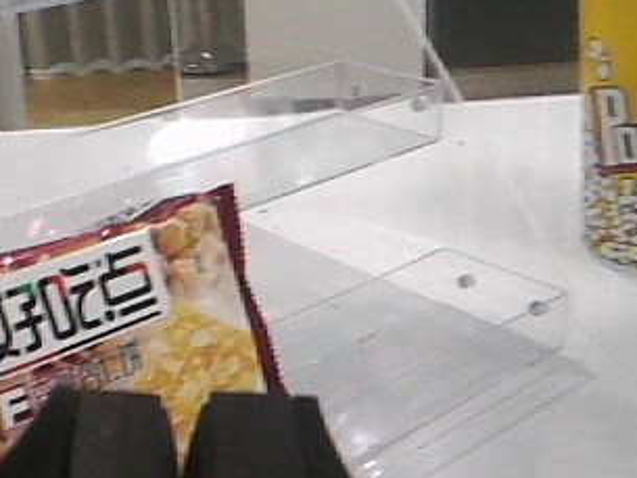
Input: Depth to the surface at (x=345, y=353), please.
Output: around 0.544 m
Input: hey which is further back, the surface at (x=631, y=474) or the surface at (x=124, y=282)
Output: the surface at (x=631, y=474)
Input: Could you work out the distance between the surface at (x=345, y=353) and the surface at (x=197, y=370)?
Output: around 0.161 m
Input: What is the distance between the camera and the surface at (x=324, y=395)?
Output: around 0.505 m
Input: Give me the depth of the surface at (x=203, y=284).
Output: around 0.399 m
Input: Guess how far the surface at (x=197, y=370) is from the lens.
Output: around 0.395 m
Input: distance from camera to the surface at (x=67, y=431)?
Output: around 0.103 m
